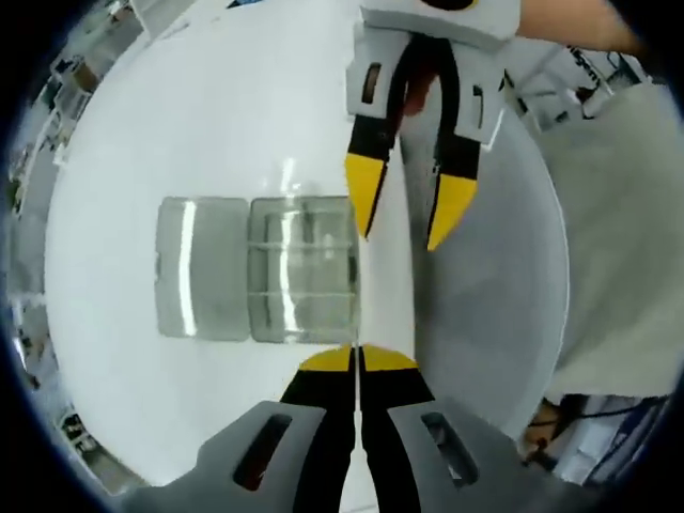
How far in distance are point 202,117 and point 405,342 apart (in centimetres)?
49.3

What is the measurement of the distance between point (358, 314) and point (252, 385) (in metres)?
0.183

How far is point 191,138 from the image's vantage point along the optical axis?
282mm

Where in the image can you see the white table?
(160, 128)

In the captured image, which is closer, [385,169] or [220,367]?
[385,169]

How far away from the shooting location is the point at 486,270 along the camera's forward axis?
0.780ft

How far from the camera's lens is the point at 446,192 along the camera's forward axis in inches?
4.39

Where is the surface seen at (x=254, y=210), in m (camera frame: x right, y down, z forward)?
(-0.111, -0.044, 0.240)

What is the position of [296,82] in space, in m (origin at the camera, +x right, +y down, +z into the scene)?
(-0.097, -0.290, 0.312)

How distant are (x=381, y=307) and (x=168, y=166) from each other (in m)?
0.410

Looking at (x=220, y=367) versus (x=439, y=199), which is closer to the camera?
(x=439, y=199)

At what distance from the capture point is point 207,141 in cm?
28.4

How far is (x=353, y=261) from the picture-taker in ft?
0.933

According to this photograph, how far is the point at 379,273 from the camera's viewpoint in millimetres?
287

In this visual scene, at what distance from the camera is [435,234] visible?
12.3 cm

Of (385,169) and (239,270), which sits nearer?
(385,169)

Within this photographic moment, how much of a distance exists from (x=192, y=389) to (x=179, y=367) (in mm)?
42

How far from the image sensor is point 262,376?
0.255m
